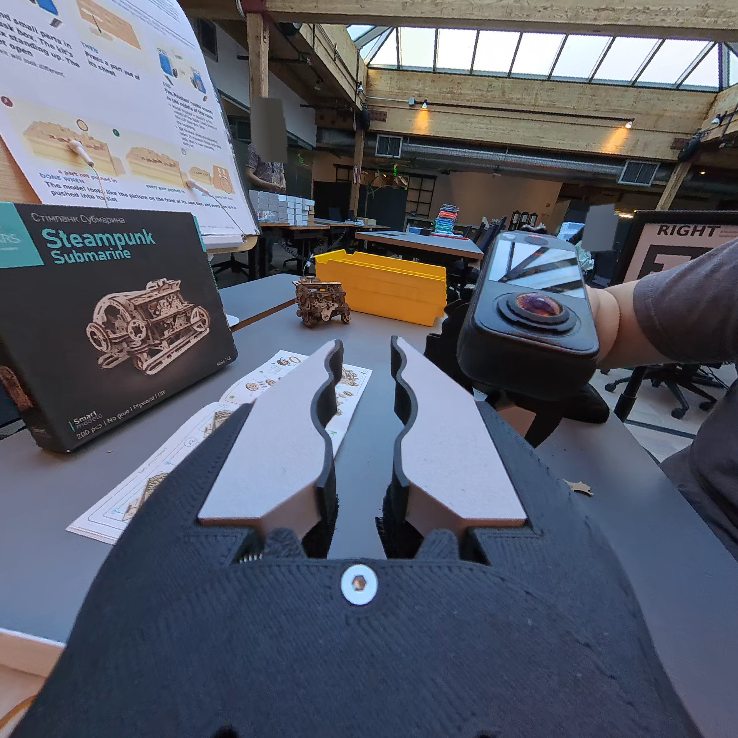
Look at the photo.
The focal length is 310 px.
Of point <52, 90> and point <190, 18>, which has the smaller depth? Reply in plain English.

Point <52, 90> is closer to the camera.

Of the two, point <19, 215> and point <246, 605>, which one is farther back? Reply in plain English.

Farther: point <19, 215>

Estimate the camera's range to point <493, 359>. Reply in plain English.

10.8 centimetres, roughly.

What depth would a depth sensor at the camera report for point <466, 329>? Reply in plain English.

11.3 centimetres.

is the camera less than 2 centimetres away from point <184, 682>

no

How distant is point <19, 215> from point <493, 359>? Reply in plain English.

Just about 30.9 centimetres.

Q: distance between point <52, 90> and point <466, 329>? Reply in plain English.

That's roughly 42.4 centimetres.

How far do you reckon point <190, 18> is from point <184, 682>? Reply in plain English.

The distance is about 666.2 centimetres.

